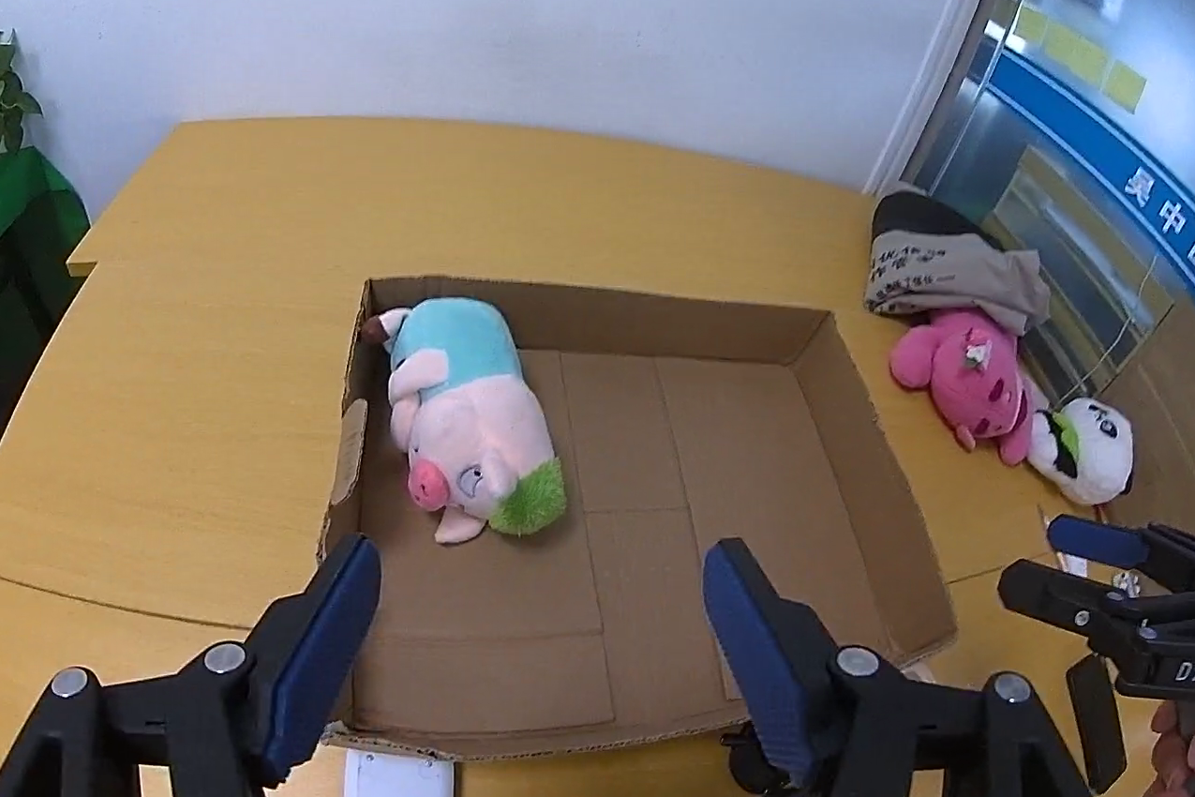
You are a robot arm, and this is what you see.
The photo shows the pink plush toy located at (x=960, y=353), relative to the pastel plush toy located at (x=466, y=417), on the right.
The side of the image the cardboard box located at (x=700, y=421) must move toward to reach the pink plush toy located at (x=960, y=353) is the right.
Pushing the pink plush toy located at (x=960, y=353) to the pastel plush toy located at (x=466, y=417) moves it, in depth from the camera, closer
